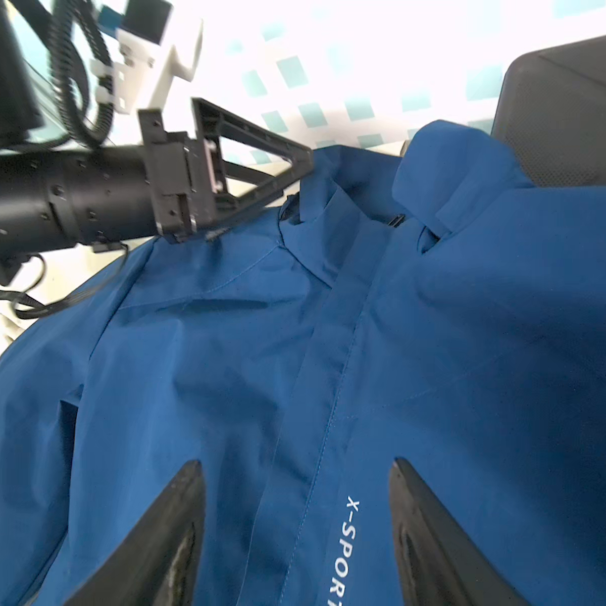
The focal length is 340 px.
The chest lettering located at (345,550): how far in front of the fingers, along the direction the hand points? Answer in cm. approx. 4.2 cm
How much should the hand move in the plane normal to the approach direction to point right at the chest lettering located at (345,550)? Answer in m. 0.025 m right, 0.107 m down
